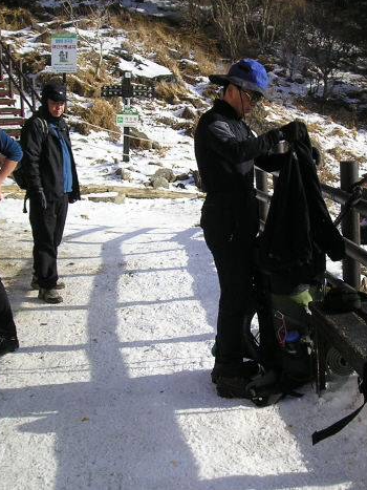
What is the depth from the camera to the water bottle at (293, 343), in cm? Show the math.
Opposite edges: (295, 330), (289, 353)
True size across the view ≈ 14.0 cm
Size in the image = √((295 − 289)² + (353 − 330)²) = 24 px
Focal length ≈ 550 px
Distance = focal length × true size ÷ size in the image = 550 × 14.0 ÷ 24 = 320.8 cm
